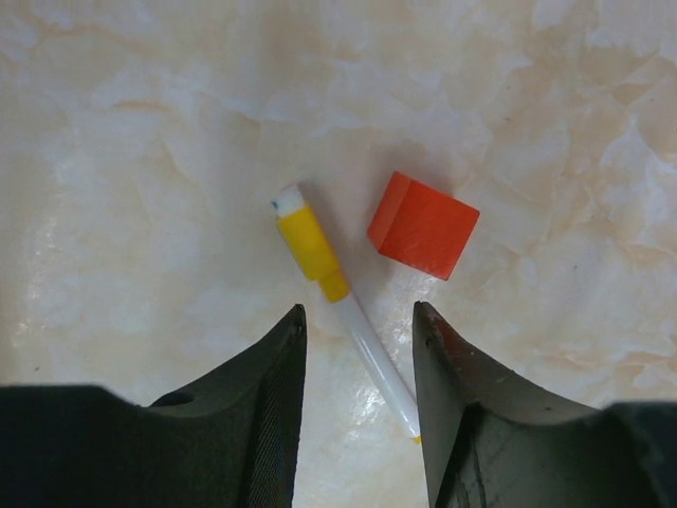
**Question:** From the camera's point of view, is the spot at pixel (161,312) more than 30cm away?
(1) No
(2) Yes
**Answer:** 1

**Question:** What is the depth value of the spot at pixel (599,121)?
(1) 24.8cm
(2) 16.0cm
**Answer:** 2

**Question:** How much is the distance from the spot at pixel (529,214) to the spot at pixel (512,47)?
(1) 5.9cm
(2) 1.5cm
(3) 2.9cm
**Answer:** 1

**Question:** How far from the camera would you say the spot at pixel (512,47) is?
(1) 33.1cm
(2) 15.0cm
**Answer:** 2

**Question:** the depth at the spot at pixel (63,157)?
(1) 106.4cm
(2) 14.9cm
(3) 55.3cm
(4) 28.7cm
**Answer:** 2

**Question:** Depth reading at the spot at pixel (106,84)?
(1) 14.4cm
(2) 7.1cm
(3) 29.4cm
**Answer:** 1

